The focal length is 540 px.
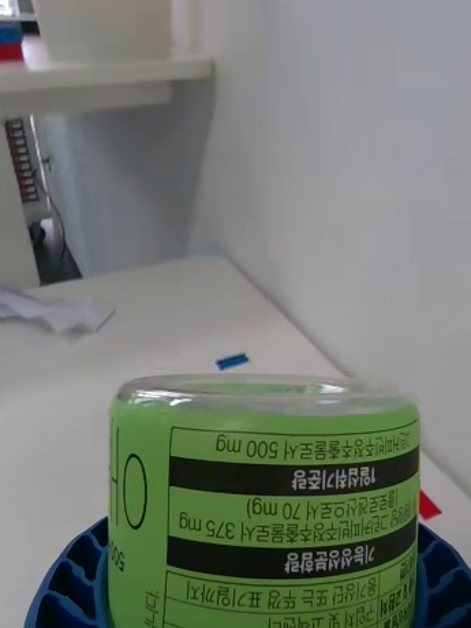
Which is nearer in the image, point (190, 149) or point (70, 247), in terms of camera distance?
point (190, 149)

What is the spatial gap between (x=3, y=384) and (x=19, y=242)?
1.628 feet

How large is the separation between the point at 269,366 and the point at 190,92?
1.512 ft

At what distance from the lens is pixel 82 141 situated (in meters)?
1.50

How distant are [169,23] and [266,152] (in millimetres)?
316

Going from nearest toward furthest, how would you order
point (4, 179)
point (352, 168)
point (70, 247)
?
point (352, 168) → point (4, 179) → point (70, 247)

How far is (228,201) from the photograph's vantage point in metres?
0.80

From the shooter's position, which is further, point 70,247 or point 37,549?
point 70,247

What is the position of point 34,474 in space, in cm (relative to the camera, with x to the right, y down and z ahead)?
(-18.5, 14.8, 48.6)

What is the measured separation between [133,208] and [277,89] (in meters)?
0.70

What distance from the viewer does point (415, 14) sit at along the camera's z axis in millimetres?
414

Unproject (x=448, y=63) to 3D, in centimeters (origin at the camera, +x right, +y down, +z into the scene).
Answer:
(15.2, -17.9, 39.1)

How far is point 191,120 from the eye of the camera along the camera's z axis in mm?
855

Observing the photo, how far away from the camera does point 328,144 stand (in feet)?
1.79

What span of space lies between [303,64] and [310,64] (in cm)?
1.2

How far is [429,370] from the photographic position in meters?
0.47

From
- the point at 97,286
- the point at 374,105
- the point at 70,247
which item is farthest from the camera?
the point at 70,247

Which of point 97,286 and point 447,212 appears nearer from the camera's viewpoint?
point 447,212

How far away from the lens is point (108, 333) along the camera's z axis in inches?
27.34

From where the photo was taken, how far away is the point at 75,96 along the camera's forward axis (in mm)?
803

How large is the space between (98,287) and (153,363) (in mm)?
230

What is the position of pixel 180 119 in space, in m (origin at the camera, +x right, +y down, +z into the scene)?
(-0.089, -0.315, 0.893)

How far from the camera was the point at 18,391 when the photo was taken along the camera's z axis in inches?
23.45
